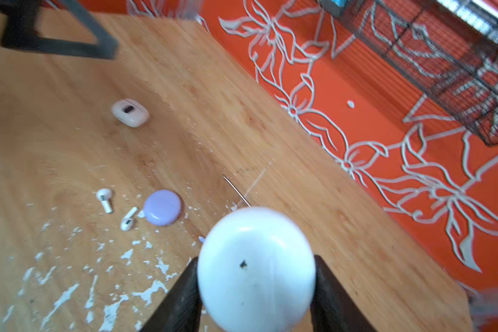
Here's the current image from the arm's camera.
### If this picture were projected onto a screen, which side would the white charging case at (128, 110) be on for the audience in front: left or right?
left

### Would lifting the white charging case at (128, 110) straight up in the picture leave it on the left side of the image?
yes

